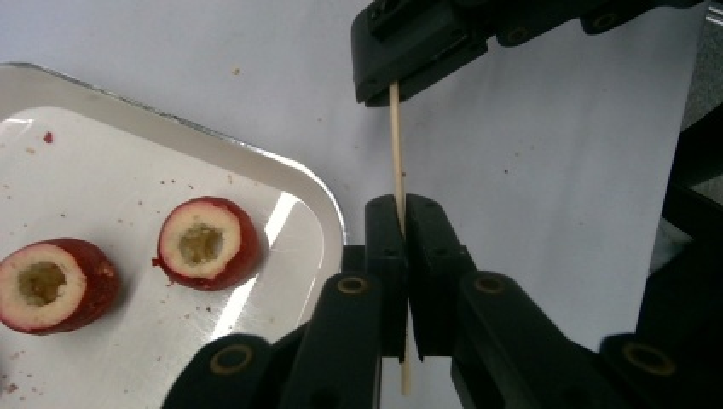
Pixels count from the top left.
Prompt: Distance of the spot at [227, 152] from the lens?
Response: About 13.2 cm.

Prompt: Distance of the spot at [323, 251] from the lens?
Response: About 13.6 cm.

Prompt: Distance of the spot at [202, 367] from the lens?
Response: About 5.5 cm.

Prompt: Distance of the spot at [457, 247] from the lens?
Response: About 7.7 cm.

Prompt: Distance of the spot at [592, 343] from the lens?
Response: About 13.8 cm.

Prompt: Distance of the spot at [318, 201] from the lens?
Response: About 13.2 cm.

